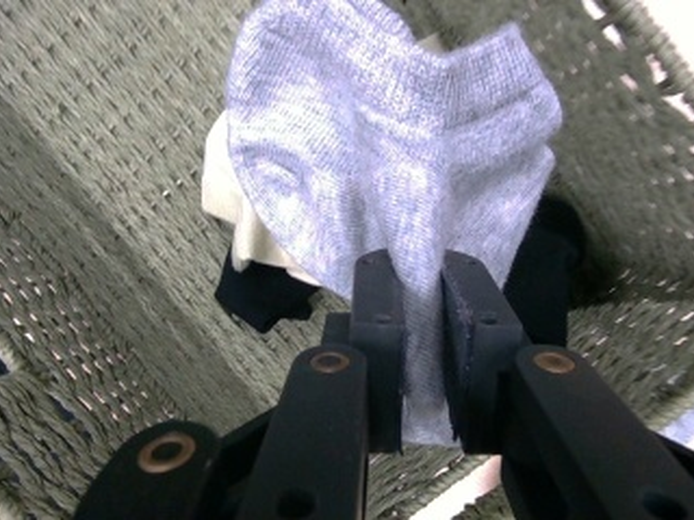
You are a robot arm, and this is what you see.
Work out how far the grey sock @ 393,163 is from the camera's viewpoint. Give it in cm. 8.8 cm.
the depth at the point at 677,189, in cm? 16.4 cm.
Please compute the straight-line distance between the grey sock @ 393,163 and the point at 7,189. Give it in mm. 269 mm.
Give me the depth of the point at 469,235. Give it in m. 0.113 m.
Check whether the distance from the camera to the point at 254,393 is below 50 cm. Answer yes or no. Yes.
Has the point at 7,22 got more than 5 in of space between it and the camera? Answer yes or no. Yes.
